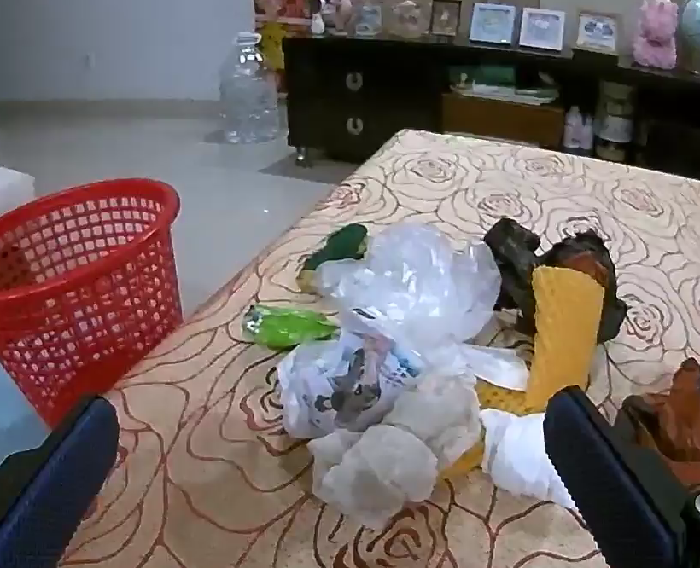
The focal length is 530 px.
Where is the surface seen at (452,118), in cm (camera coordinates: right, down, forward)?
(30.6, -48.5, 147.7)

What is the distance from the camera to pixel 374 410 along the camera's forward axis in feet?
0.794

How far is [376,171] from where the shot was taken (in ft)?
2.019

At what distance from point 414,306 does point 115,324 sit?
198 mm

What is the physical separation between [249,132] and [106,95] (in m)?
1.161

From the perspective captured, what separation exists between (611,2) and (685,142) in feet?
2.024

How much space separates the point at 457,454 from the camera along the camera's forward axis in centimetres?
24.0

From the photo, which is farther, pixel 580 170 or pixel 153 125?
pixel 153 125

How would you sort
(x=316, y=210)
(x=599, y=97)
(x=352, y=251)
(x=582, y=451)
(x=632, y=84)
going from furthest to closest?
(x=599, y=97) → (x=632, y=84) → (x=316, y=210) → (x=352, y=251) → (x=582, y=451)

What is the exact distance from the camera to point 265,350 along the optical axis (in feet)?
1.130

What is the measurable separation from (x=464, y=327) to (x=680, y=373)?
0.131 m

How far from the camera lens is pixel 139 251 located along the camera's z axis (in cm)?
32.4

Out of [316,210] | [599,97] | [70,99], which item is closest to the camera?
[316,210]

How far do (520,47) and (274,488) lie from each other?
1382mm

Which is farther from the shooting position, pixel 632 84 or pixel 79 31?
pixel 79 31

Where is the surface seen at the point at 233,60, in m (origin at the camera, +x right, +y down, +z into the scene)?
(-0.445, -0.853, 1.860)

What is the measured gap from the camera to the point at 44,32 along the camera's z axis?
8.127ft

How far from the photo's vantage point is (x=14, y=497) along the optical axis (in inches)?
2.61

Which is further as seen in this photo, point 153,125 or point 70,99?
point 70,99

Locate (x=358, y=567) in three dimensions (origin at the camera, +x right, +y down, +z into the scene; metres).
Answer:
(0.005, 0.129, 0.214)

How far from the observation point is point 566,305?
0.266 m

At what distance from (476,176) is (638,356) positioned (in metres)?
0.334

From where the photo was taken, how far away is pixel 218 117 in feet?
7.489
